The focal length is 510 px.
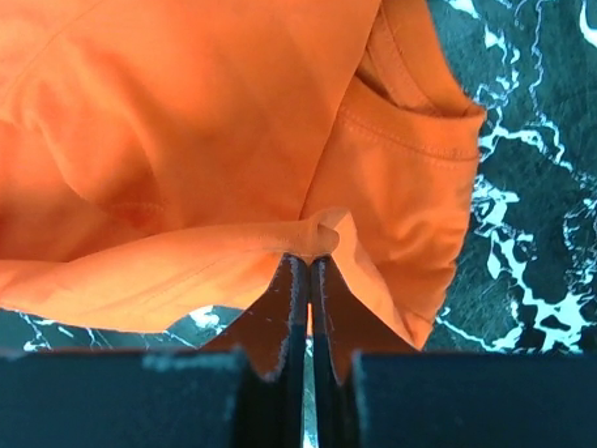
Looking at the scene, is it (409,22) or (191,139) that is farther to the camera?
(191,139)

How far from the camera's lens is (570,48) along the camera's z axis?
0.218m

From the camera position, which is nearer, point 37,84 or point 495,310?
point 37,84

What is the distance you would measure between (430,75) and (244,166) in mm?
100

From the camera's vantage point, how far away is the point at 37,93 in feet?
0.808

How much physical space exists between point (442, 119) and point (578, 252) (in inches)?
4.43

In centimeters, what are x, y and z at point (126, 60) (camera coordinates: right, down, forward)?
(-7.9, -7.5, 23.2)

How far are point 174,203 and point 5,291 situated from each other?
0.323 feet

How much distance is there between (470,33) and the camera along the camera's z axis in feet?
0.725

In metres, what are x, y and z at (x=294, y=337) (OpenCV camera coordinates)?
(-0.001, 0.019, 0.087)

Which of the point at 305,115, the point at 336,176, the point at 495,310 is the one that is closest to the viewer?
the point at 305,115

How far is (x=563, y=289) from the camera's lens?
28.1cm

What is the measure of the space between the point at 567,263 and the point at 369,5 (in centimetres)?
17.4

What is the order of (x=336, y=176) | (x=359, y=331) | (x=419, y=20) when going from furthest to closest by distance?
1. (x=336, y=176)
2. (x=419, y=20)
3. (x=359, y=331)

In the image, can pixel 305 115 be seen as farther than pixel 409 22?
Yes

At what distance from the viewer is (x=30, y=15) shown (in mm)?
235

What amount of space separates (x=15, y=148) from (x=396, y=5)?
20.8 centimetres

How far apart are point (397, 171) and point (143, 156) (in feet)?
0.420

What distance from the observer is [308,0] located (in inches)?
8.23

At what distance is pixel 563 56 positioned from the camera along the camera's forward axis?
0.220m

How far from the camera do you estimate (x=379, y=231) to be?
0.868ft

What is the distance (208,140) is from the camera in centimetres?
25.1

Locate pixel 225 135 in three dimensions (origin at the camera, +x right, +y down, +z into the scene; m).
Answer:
(-0.035, -0.043, 0.248)
